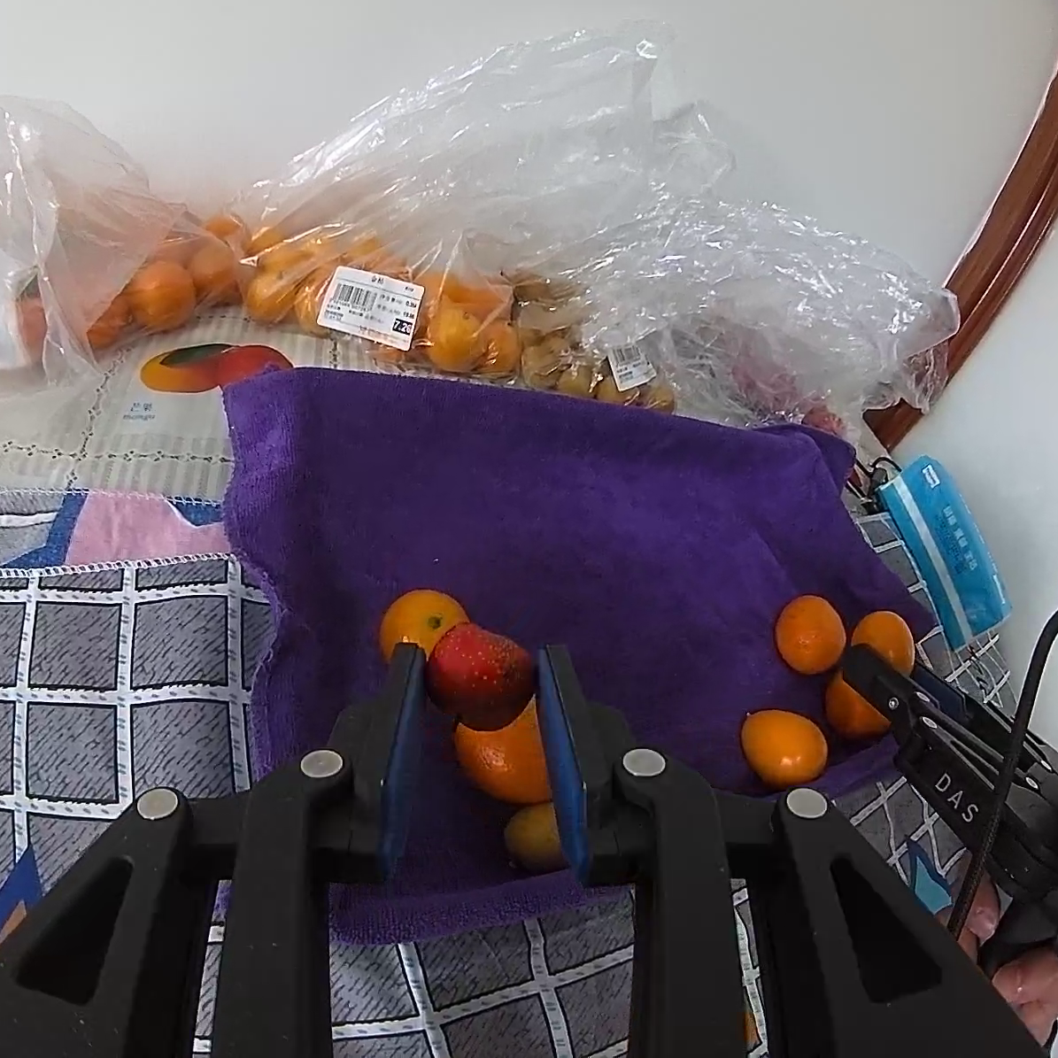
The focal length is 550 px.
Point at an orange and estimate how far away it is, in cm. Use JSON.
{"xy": [810, 636], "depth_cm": 22.6}
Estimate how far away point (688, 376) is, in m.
0.319
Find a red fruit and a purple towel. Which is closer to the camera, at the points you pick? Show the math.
Red fruit: pixel (481, 672), depth ≈ 10.7 cm
Purple towel: pixel (644, 540), depth ≈ 26.0 cm
Comparison: 10.7 < 26.0
Closer to the camera: red fruit
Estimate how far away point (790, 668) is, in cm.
23.7
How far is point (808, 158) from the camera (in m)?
0.315
